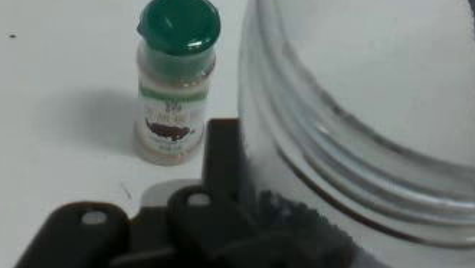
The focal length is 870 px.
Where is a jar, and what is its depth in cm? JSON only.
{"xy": [177, 26], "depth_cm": 39.3}
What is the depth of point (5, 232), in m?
0.44
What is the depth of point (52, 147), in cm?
46.8
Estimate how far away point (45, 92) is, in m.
0.49
